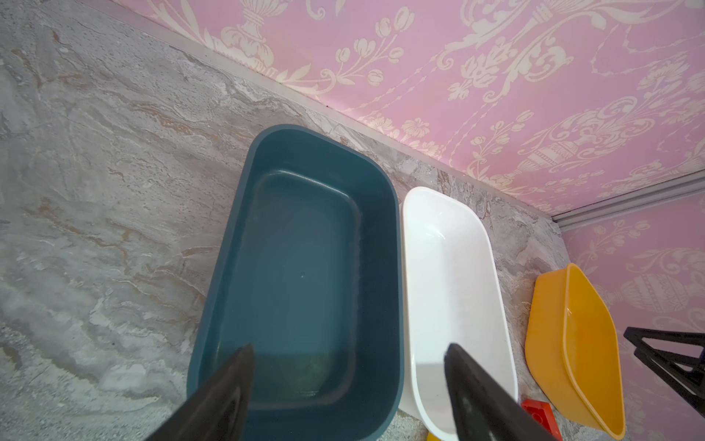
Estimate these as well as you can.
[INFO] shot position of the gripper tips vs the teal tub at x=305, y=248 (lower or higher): lower
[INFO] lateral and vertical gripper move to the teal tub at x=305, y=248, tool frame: left: 5 centimetres, down: 6 centimetres
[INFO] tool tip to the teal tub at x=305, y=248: 19 centimetres
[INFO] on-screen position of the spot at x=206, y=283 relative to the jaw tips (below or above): above
